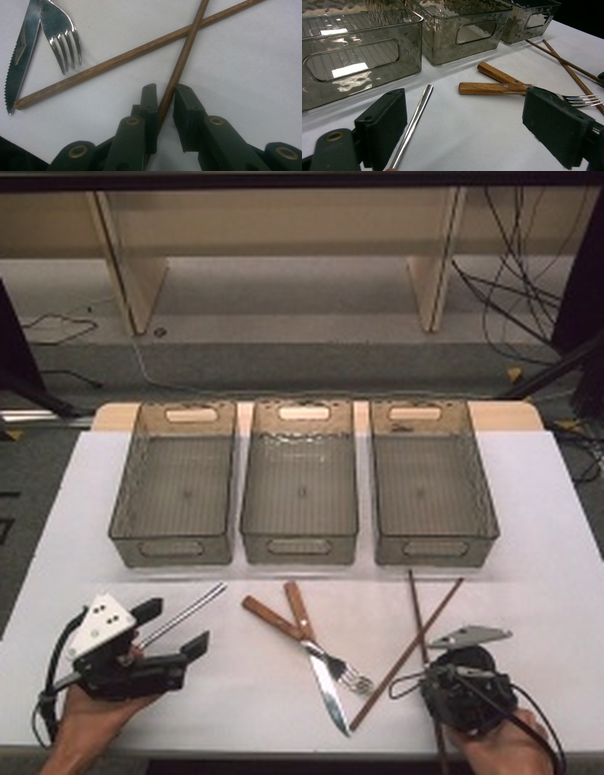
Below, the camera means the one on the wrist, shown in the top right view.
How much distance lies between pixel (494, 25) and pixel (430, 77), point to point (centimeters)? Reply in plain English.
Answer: Straight line: 14.3 centimeters.
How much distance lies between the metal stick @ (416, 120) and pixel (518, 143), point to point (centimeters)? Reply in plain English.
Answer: Straight line: 11.3 centimeters.
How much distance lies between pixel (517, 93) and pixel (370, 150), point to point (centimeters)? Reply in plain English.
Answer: Straight line: 18.8 centimeters.
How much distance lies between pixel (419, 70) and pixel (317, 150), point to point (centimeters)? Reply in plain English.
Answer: Straight line: 17.6 centimeters.
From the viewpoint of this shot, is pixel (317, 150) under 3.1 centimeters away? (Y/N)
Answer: N
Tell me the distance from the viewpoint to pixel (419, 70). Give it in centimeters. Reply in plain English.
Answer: The depth is 22.2 centimeters.
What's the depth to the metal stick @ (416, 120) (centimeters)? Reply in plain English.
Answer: Roughly 16.9 centimeters.
